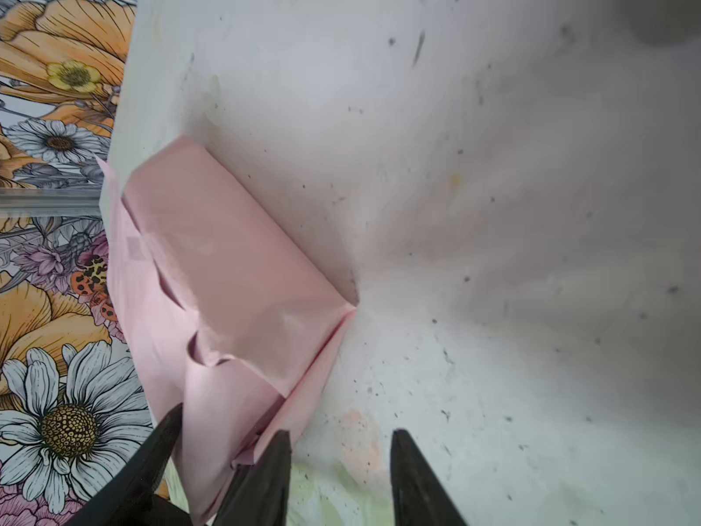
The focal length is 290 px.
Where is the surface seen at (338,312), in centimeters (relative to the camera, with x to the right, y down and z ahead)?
(-0.7, 2.4, 15.1)

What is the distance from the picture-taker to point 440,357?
0.427ft

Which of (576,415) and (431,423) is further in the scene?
(431,423)

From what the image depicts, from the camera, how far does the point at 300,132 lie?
173 millimetres

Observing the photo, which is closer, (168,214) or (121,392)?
(168,214)

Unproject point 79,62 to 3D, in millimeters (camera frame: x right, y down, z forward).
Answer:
(-366, -252, 398)

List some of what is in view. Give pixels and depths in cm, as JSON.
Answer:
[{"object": "paper", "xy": [219, 254], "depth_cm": 13.8}]

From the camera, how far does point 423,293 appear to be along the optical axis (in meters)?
0.132

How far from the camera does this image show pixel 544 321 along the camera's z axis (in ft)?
0.336

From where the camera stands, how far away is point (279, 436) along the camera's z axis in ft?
0.274

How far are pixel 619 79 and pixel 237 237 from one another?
0.151 m

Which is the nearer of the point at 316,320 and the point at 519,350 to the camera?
the point at 519,350

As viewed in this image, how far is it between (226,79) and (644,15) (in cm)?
22.4

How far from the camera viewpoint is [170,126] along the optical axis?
0.301m

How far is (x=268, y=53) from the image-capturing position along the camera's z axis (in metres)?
0.183

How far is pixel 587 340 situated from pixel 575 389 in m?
0.017

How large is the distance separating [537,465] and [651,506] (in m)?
0.029

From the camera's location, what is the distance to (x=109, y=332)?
643mm
